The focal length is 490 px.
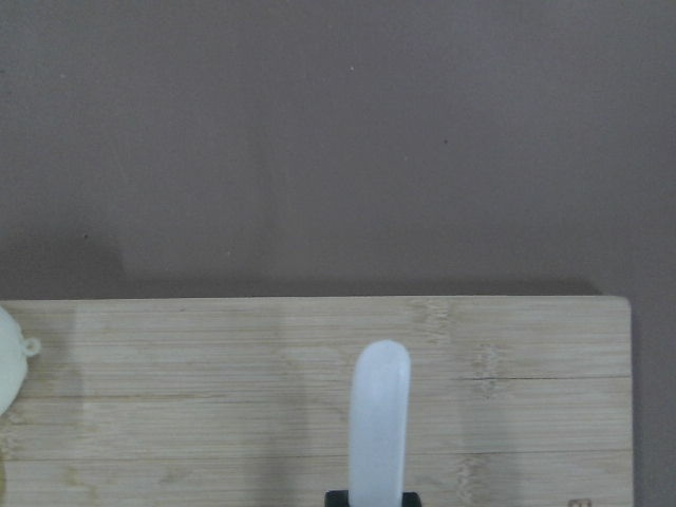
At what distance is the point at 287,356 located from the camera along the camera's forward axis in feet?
0.665

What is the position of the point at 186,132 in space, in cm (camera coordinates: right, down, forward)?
(-6.8, -5.5, 22.0)

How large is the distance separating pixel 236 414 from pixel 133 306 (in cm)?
6.1

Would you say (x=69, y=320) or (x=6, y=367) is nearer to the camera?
(x=6, y=367)

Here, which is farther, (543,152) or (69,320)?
(543,152)

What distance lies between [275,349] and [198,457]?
54 millimetres

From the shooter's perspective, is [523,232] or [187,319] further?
[523,232]

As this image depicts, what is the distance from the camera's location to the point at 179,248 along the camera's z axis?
0.218 m

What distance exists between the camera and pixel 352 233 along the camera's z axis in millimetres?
221

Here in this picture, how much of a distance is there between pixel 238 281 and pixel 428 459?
111 millimetres

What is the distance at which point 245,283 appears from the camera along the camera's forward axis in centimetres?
21.8

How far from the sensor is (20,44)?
218 mm

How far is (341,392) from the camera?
203 mm

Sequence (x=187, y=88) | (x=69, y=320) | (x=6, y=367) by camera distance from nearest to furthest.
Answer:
(x=6, y=367) → (x=69, y=320) → (x=187, y=88)

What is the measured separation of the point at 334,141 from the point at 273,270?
0.065 m

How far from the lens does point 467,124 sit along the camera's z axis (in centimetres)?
22.5

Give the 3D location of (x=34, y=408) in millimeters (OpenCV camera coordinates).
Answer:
(-123, 61, 197)

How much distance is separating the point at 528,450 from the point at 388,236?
0.108 m

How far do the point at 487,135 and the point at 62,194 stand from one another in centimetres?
19.2

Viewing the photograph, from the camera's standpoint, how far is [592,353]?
0.207 metres

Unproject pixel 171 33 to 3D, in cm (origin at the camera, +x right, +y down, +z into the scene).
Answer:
(-7.5, -10.1, 22.1)

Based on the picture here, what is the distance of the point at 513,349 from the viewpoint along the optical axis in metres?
0.206

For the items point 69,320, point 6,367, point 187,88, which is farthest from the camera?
point 187,88
